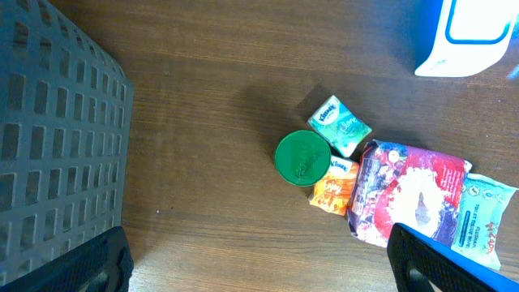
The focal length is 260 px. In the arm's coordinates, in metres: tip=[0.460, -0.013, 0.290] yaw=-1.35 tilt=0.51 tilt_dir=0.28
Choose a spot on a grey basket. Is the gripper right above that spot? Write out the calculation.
Grey basket: pixel (67, 90)
Spot straight below the gripper: (266, 179)
Gap right in the image ~ -0.190 m
Gap up in the image ~ 0.094 m
Image right, in the arm's axes = (cos(yaw), sin(yaw)) = (cos(-1.35), sin(-1.35)) = (0.219, -0.976)
Image up, in the arm's axes = (-sin(yaw), cos(yaw)) = (0.976, 0.219)
Move = gap right * image right + gap up * image up = -0.190 * (0.219, -0.976) + 0.094 * (0.976, 0.219) = (0.050, 0.206) m
New position = tip + move = (0.460, -0.013) + (0.050, 0.206) = (0.510, 0.193) m
Distance to move = sqrt(0.050**2 + 0.206**2) = 0.212 m
Lined up (within 0.02 m)? 0.212 >= 0.02, so no
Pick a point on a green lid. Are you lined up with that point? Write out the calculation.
Green lid: pixel (303, 154)
Spot straight below the gripper: (266, 179)
Gap right in the image ~ 0.044 m
Gap up in the image ~ 0.036 m
Image right, in the arm's axes = (cos(yaw), sin(yaw)) = (cos(-1.35), sin(-1.35)) = (0.219, -0.976)
Image up, in the arm's axes = (-sin(yaw), cos(yaw)) = (0.976, 0.219)
Move = gap right * image right + gap up * image up = 0.044 * (0.219, -0.976) + 0.036 * (0.976, 0.219) = (0.045, -0.035) m
New position = tip + move = (0.460, -0.013) + (0.045, -0.035) = (0.505, -0.048) m
Distance to move = sqrt(0.045**2 + (-0.035)**2) = 0.057 m
Lined up (within 0.02 m)? 0.057 >= 0.02, so no
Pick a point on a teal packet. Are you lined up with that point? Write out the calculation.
Teal packet: pixel (334, 122)
Spot straight below the gripper: (266, 179)
Gap right in the image ~ 0.093 m
Gap up in the image ~ 0.082 m
Image right, in the arm's axes = (cos(yaw), sin(yaw)) = (cos(-1.35), sin(-1.35)) = (0.219, -0.976)
Image up, in the arm's axes = (-sin(yaw), cos(yaw)) = (0.976, 0.219)
Move = gap right * image right + gap up * image up = 0.093 * (0.219, -0.976) + 0.082 * (0.976, 0.219) = (0.100, -0.073) m
New position = tip + move = (0.460, -0.013) + (0.100, -0.073) = (0.560, -0.086) m
Distance to move = sqrt(0.100**2 + (-0.073)**2) = 0.124 m
Lined up (within 0.02 m)? 0.124 >= 0.02, so no
